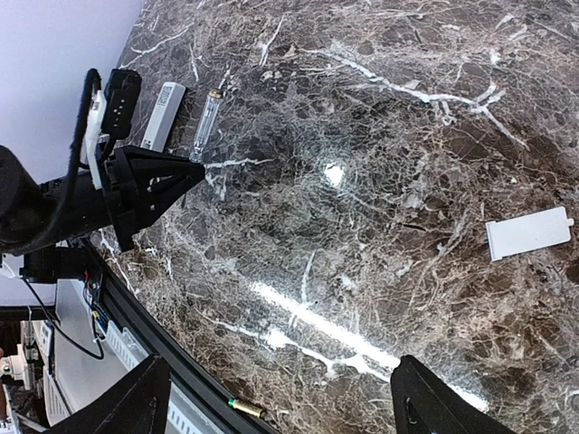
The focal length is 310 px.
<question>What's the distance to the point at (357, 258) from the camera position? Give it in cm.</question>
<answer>23.5 centimeters</answer>
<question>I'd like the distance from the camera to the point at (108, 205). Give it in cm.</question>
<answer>22.5 centimeters</answer>
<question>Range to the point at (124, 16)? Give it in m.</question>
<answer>0.556 meters</answer>
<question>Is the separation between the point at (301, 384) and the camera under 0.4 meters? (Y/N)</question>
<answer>Y</answer>
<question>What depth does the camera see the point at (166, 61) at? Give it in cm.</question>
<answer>44.1 centimeters</answer>
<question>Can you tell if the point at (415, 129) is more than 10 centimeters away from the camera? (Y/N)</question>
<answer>Y</answer>
